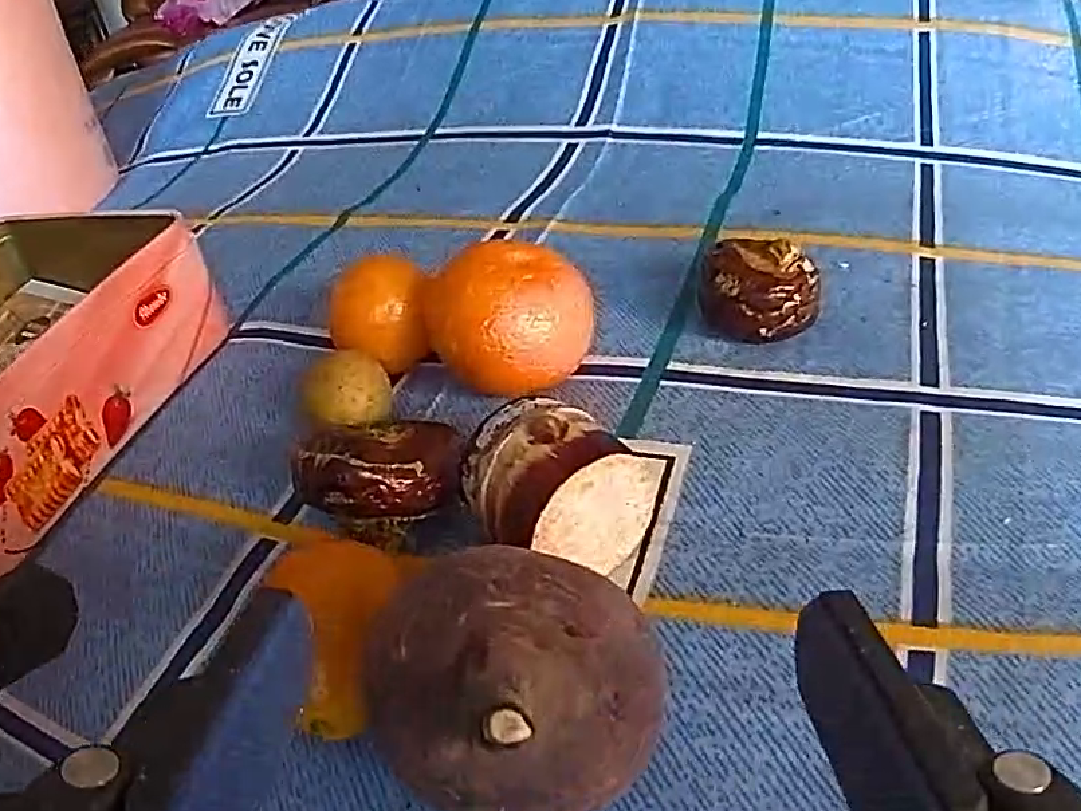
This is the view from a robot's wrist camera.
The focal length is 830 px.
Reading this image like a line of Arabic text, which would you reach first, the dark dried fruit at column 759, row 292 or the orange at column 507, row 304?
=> the dark dried fruit
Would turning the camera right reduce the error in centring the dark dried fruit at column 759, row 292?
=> yes
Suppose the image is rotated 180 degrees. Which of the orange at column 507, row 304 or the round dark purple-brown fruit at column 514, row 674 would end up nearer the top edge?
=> the round dark purple-brown fruit
